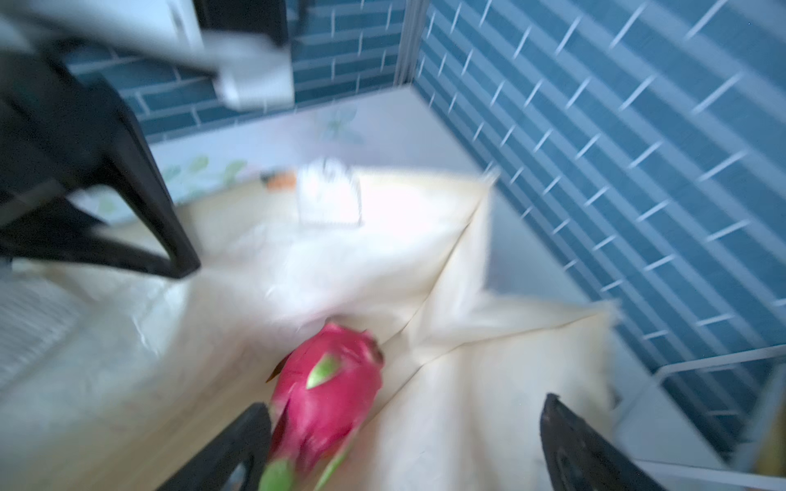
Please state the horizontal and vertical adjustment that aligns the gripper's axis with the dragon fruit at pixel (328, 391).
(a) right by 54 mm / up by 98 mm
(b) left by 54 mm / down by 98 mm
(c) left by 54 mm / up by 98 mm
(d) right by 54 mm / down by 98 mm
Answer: b
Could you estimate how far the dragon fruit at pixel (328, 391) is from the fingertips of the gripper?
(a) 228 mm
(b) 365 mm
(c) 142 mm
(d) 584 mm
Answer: c
